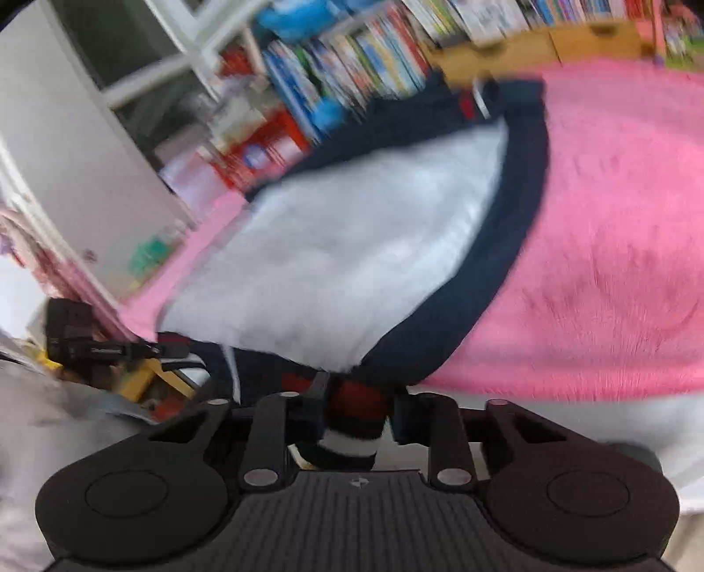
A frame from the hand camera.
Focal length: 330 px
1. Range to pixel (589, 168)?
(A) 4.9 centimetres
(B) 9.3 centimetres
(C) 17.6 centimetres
(C) 17.6 centimetres
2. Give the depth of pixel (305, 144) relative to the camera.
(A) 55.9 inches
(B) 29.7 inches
(B) 29.7 inches
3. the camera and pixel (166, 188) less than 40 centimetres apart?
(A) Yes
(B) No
(B) No
